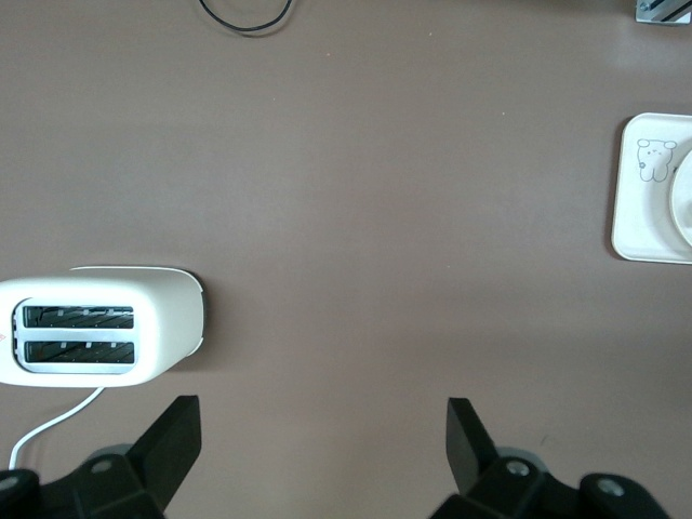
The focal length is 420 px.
Input: Depth estimate for point [540, 294], please. (Unit: cm) Just the number.
Output: 64.7
Input: Depth to point [493, 26], please. (Unit: cm) Just the number.
Output: 62.0
Input: Quick one: depth of point [596, 183]? (Unit: cm) Just the number.
Output: 63.7
Input: depth of point [404, 482]
(Unit: cm) Just the number.
Output: 66.3
Input: Tell me if point [480, 110] is nearer to the camera than 30 cm. Answer yes or no.
Output: no
Input: Estimate the camera's range to point [570, 92]. (Unit: cm) Just the number.
Output: 62.8
Input: Say the depth of point [93, 110]. (Unit: cm) Just the number.
Output: 62.0
Input: Not the pixel distance, the real one: how far is point [480, 110] from point [540, 294]? (Unit: cm) Just the number.
Output: 29.5
